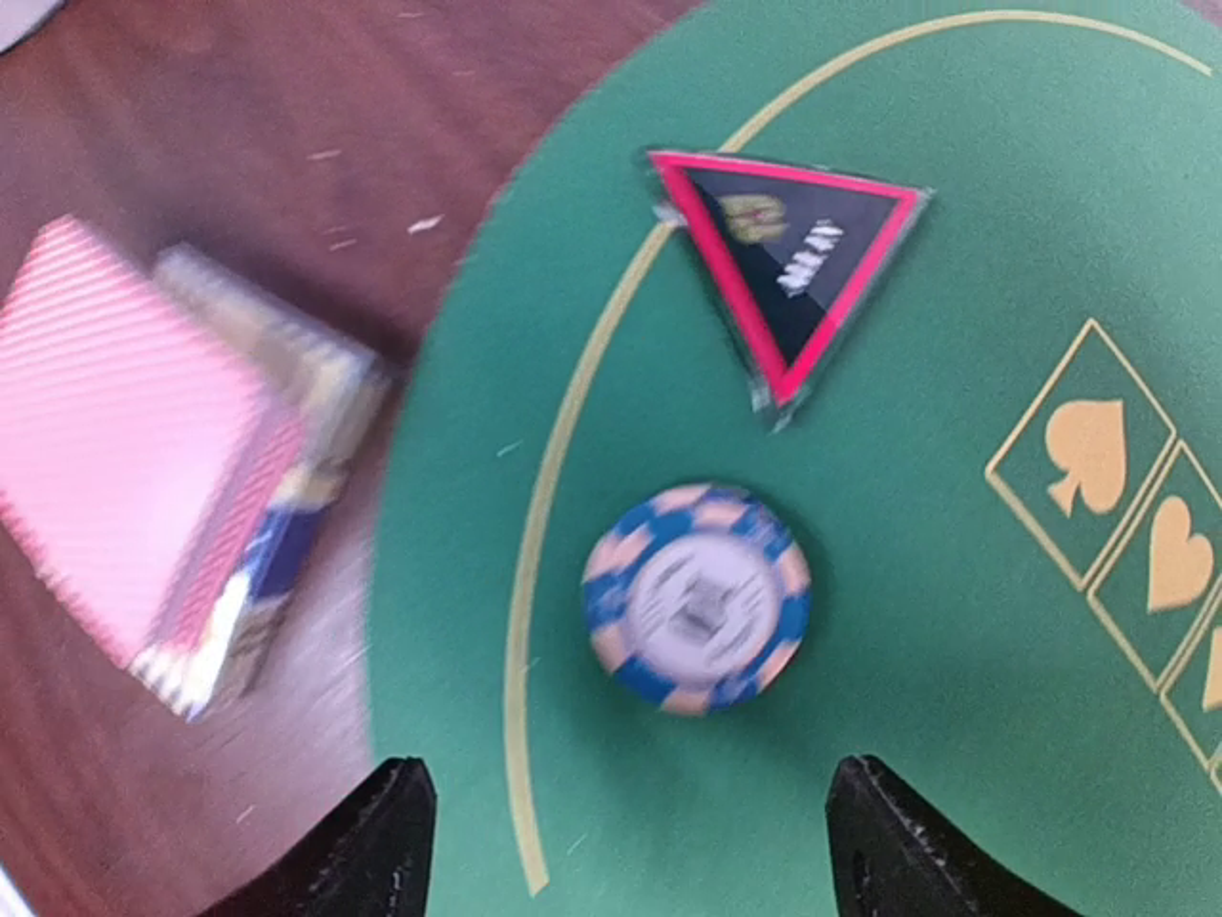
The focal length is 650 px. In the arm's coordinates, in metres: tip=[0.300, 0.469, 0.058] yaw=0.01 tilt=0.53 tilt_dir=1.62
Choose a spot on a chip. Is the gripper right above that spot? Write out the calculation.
Chip: at (697, 581)
Spot straight below the gripper: (635, 730)
Error right in the picture ≈ 0.012 m
Error up in the picture ≈ 0.034 m
Picture right, in the arm's axes = (cos(yaw), sin(yaw)) = (cos(0.01), sin(0.01)) = (1.000, 0.010)
Picture up, in the arm's axes = (-sin(yaw), cos(yaw)) = (-0.010, 1.000)
Move = error right * picture right + error up * picture up = 0.012 * (1.000, 0.010) + 0.034 * (-0.010, 1.000) = (0.012, 0.034) m
Goal = tip + move = (0.300, 0.469) + (0.012, 0.034) = (0.312, 0.503) m
Length of the move = sqrt(0.012^2 + 0.034^2) = 0.036 m
Lined up (within 0.02 m)? 0.036 >= 0.02, so no
